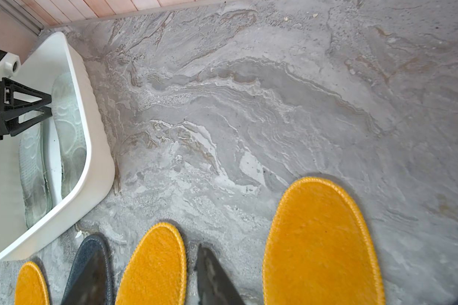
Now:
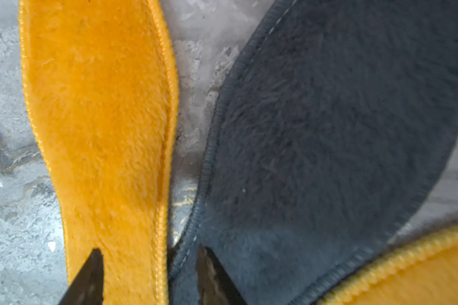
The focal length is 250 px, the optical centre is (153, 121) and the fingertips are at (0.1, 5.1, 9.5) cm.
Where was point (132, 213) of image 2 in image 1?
out of view
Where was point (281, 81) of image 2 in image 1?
out of view
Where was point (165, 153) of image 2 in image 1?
out of view
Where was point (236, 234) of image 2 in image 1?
out of view
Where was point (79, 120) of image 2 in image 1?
[301, 294]
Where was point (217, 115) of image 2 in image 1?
out of view
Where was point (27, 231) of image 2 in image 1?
out of view
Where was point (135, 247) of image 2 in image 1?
out of view
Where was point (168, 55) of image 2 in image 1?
[379, 288]
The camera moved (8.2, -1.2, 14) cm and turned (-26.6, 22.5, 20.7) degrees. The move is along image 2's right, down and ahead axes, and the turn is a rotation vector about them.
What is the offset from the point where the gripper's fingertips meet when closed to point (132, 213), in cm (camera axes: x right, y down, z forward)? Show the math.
In image 1: out of view, so can't triangulate
Depth by eye: about 12.4 cm
Right of the camera: about -1.1 cm
Down from the camera: about 4.3 cm
Offset = (right, down, depth) - fingertips = (-1.1, 4.3, 12.4) - (0.1, 5.1, 9.5) = (-1.2, -0.8, 2.9) cm
Would closing now pinch that exact spot? no
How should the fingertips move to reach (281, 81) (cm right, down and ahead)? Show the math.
In image 1: out of view, so can't triangulate
Depth by eye: about 10.0 cm
Right of the camera = (x - centre x) * depth / focal length = (281 - 153) * 10.0 / 250 = 5.1 cm
Down from the camera = (y - centre y) * depth / focal length = (81 - 121) * 10.0 / 250 = -1.6 cm
Offset = (right, down, depth) - fingertips = (5.1, -1.6, 10.0) - (0.1, 5.1, 9.5) = (5.0, -6.7, 0.5) cm
Would closing now pinch that exact spot? no
